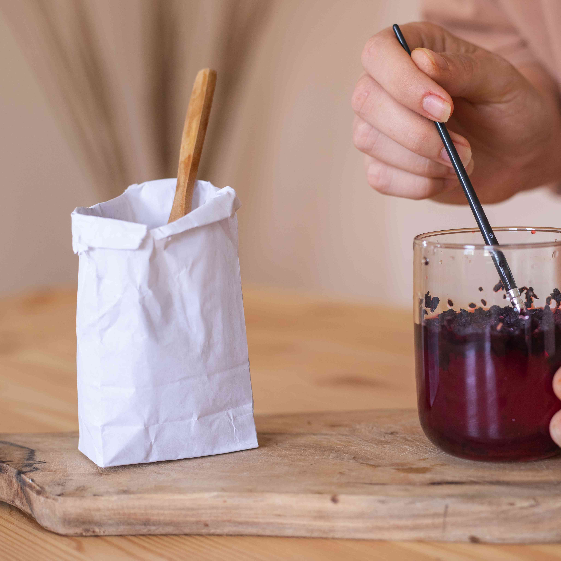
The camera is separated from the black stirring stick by 17.2 in.
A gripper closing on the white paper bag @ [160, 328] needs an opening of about 2.7 in.
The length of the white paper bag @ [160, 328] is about 4.6 in.
